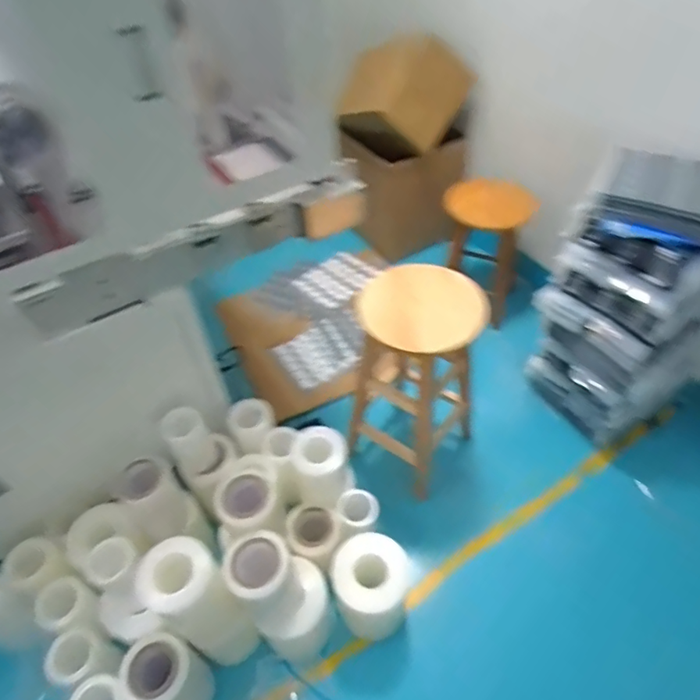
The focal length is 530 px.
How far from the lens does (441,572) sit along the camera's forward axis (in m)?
1.413

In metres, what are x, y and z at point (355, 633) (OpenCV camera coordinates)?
(0.014, 0.689, 1.273)

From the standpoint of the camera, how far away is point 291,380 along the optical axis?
1862 millimetres

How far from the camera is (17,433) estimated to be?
3.795ft

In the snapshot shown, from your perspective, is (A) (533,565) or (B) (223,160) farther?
(A) (533,565)

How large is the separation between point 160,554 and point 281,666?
0.440 m

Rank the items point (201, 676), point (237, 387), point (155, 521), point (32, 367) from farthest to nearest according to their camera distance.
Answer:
point (237, 387) > point (155, 521) > point (201, 676) > point (32, 367)

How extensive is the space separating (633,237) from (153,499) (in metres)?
1.344

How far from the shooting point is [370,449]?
5.509 feet

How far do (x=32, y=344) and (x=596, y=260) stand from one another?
130.9 centimetres

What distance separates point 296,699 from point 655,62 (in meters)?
1.788

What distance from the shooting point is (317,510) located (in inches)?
52.73

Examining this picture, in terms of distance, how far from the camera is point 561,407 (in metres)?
1.624

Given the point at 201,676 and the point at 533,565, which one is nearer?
the point at 201,676

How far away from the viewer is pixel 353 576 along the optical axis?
1.170 metres

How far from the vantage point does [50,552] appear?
122.5 centimetres

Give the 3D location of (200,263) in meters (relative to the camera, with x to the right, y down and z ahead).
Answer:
(-0.320, -0.185, 1.122)

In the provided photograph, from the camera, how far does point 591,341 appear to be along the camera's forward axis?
140.0 centimetres

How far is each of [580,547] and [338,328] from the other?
1.040 meters

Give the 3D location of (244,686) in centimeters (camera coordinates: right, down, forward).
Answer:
(-24.2, 76.9, 120.0)

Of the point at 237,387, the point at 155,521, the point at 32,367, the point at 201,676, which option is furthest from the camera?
the point at 237,387

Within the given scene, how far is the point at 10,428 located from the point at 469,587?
116.4 centimetres

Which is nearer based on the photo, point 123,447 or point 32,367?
point 32,367
